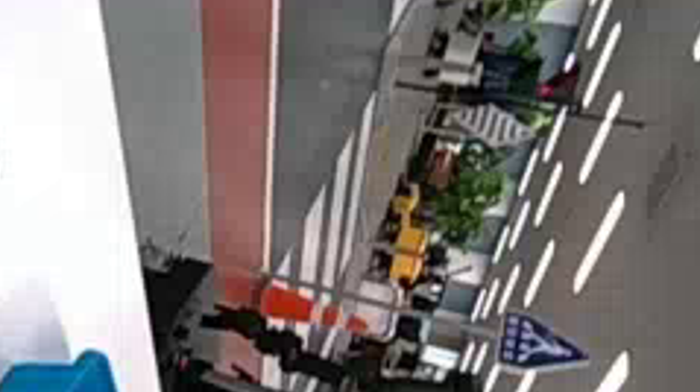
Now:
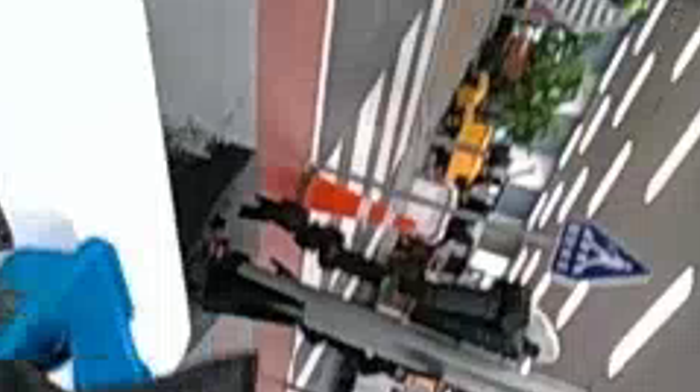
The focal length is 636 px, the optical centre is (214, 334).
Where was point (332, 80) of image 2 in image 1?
[277, 195]
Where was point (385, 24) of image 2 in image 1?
[321, 144]
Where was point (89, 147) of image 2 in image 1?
[78, 271]
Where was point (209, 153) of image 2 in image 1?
[167, 268]
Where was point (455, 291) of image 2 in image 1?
[411, 384]
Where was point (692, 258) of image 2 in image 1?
[625, 344]
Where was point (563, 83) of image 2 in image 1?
[486, 189]
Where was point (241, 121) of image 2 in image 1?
[196, 237]
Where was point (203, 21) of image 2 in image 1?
[157, 150]
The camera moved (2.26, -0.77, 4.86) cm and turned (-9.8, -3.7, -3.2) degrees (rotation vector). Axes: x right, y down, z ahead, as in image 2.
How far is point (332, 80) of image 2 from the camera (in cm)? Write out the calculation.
Match in image 1: (277, 195)
Lens distortion: small
With the camera's turn undone = (277, 195) rotated by (9.8, 3.7, 3.2) degrees = (335, 79)
Parallax in x = 335 - 332 = 3 px, too small to triangulate
Estimated depth ≈ 382.7 cm
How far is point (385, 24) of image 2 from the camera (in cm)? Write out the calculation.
Match in image 1: (321, 144)
Lens distortion: small
With the camera's turn undone = (321, 144) rotated by (9.8, 3.7, 3.2) degrees = (387, 22)
Parallax in x = 387 - 385 = 2 px, too small to triangulate
Estimated depth ≈ 446.8 cm
